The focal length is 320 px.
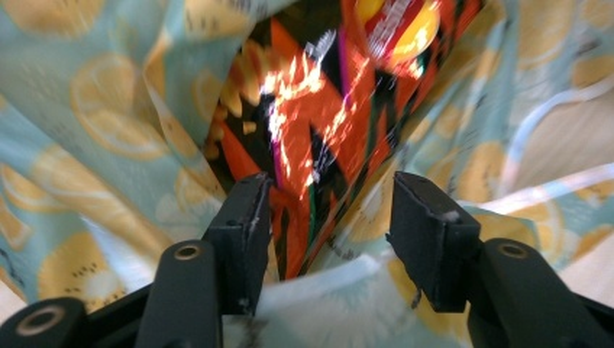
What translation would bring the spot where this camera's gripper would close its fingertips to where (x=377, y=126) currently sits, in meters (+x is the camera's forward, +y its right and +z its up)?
(0.022, 0.021, 0.028)

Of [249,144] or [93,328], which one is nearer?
[93,328]

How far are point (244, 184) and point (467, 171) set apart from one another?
0.128 metres

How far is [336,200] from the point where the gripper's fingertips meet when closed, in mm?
19

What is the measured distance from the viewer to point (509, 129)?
0.174m

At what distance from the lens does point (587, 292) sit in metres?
0.163

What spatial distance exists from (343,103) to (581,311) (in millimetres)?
94

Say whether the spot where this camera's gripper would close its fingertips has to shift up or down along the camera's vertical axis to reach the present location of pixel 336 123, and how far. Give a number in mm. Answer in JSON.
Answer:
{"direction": "up", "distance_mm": 27}

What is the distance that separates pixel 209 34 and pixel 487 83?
5.97 inches

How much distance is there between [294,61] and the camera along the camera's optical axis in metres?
0.125

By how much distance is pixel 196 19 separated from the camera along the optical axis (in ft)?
0.393

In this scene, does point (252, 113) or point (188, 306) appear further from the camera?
point (252, 113)

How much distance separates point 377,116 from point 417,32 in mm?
49

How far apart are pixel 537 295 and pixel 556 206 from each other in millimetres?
120

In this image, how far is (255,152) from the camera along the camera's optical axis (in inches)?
5.05

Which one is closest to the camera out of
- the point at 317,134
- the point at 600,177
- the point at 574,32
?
the point at 317,134

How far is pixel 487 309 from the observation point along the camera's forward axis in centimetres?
6.5

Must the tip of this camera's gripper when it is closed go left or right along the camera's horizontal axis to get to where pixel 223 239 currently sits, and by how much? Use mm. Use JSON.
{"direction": "left", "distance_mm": 28}

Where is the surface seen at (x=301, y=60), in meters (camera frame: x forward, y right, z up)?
(0.125, -0.002, 0.045)

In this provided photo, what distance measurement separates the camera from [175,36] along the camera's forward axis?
0.397ft

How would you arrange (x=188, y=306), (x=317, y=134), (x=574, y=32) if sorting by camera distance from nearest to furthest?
(x=188, y=306) < (x=317, y=134) < (x=574, y=32)

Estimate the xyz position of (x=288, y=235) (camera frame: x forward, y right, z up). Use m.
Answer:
(0.128, -0.007, -0.025)

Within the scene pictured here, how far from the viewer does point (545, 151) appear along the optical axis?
18.4 centimetres

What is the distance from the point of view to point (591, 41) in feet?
0.630

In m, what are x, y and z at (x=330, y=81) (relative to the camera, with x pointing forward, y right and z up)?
(0.124, 0.009, 0.036)

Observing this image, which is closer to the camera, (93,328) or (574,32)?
(93,328)
